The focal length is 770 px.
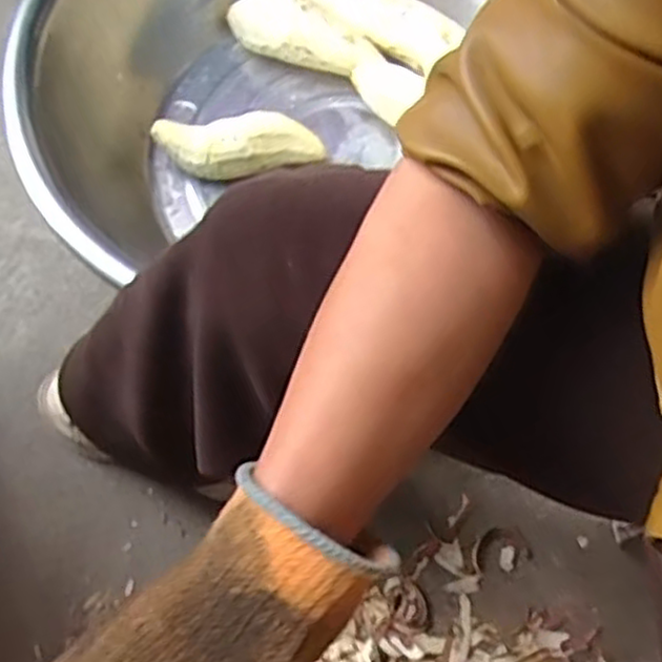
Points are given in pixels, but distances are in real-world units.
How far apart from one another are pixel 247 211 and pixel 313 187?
0.04 meters

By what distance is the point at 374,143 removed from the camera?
1.02 meters

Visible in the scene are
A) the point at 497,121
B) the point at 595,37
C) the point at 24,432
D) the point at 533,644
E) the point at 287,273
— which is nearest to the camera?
the point at 595,37

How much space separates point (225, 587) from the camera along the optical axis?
0.906 ft

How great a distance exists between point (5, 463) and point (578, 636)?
625mm

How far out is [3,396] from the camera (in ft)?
2.91

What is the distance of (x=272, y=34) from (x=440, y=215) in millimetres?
789

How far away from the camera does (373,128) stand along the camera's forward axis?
1019 mm

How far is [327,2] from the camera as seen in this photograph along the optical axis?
99.4 cm

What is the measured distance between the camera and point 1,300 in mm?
928

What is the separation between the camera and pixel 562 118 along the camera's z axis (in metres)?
0.29

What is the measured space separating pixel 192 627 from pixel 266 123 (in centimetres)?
76.8

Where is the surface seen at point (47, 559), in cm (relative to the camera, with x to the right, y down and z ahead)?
(-29.9, 24.1, 81.2)

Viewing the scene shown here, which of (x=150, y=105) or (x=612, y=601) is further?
(x=150, y=105)

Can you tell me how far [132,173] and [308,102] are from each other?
258 mm

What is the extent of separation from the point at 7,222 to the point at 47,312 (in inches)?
5.62

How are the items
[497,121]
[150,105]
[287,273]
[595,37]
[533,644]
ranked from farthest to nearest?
[150,105] → [533,644] → [287,273] → [497,121] → [595,37]

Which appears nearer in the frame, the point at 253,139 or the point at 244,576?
the point at 244,576

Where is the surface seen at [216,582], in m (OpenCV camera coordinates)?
(-0.041, 0.091, 0.279)

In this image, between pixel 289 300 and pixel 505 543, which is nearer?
pixel 289 300

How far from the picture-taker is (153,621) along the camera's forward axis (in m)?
0.28

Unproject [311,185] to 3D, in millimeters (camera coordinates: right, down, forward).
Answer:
(-10, -73, 392)

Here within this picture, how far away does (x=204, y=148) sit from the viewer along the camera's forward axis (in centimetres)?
92.5
